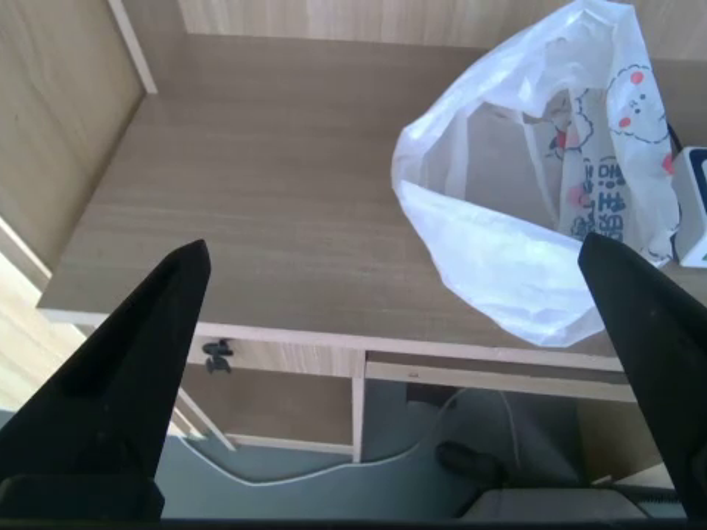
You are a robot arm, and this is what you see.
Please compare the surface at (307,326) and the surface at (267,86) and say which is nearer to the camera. the surface at (307,326)
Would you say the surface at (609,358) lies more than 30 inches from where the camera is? no
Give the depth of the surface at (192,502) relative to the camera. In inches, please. approximately 39.4 inches
